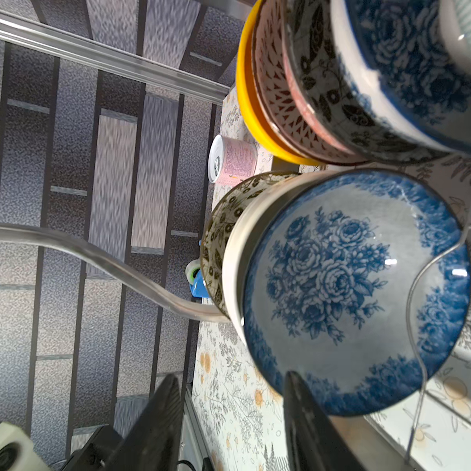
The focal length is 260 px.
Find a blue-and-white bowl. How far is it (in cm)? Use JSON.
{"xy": [354, 293], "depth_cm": 17.6}
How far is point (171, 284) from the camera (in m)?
0.70
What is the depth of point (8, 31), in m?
0.52
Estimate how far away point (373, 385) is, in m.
0.15
